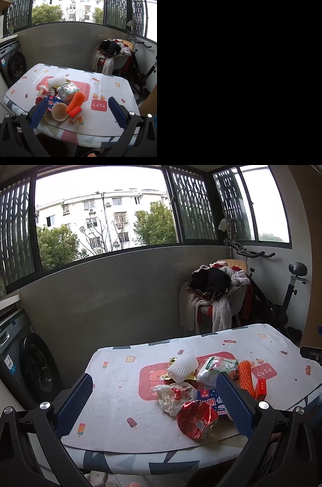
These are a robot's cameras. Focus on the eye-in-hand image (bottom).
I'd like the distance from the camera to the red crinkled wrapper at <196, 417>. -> Around 0.318 metres.
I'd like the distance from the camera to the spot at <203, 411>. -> Around 0.317 metres.
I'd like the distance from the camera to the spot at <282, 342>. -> Around 0.556 metres.
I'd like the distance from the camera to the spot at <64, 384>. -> Around 1.120 metres.
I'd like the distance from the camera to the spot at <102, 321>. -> Around 1.179 metres.
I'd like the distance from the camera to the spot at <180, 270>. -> Around 1.414 metres.
